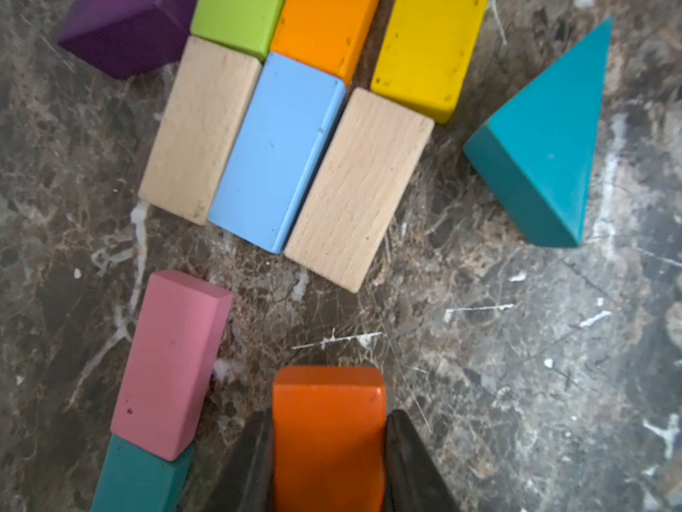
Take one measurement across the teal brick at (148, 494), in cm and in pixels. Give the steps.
Actual size ≈ 3.2 cm
Opposite edges: (99, 480), (178, 503)
Size in the image = √((178 − 99)² + (503 − 480)²) = 82 px
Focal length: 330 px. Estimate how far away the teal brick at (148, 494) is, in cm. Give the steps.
Distance = focal length × actual size / size in the image = 330 × 3.2 / 82 = 12.9 cm
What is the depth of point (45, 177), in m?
0.149
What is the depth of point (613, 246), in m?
0.113
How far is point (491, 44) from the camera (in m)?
0.120
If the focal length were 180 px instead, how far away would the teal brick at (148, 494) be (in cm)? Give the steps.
Distance = focal length × actual size / size in the image = 180 × 3.2 / 82 = 7.0 cm
